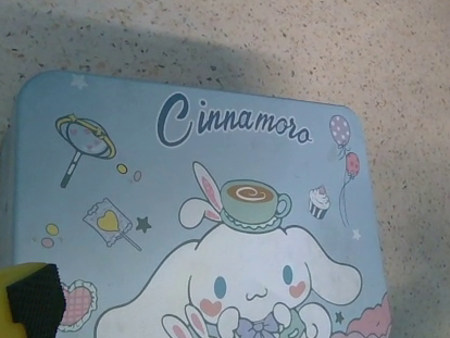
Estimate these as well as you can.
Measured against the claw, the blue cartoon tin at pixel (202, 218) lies left.
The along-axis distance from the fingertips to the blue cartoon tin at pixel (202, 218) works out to 7 cm.
